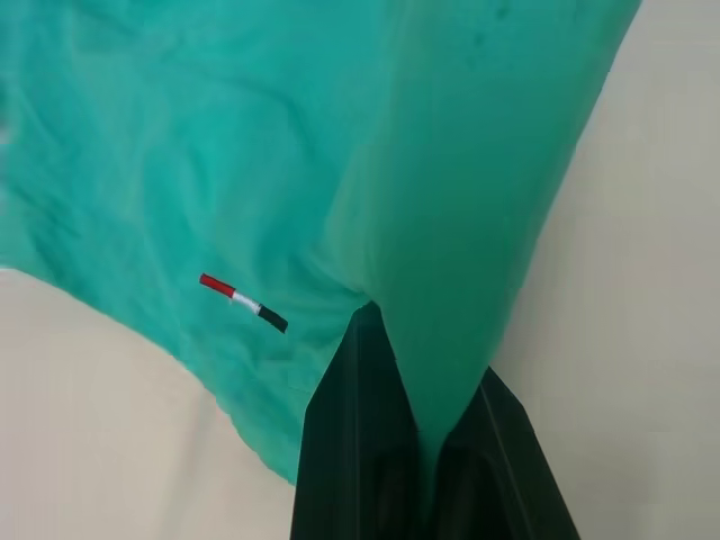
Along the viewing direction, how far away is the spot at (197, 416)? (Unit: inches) Its depth is about 6.6 in.
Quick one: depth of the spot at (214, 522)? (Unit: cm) The spot at (214, 522) sits about 16.2 cm away.
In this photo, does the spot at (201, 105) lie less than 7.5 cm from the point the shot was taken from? No
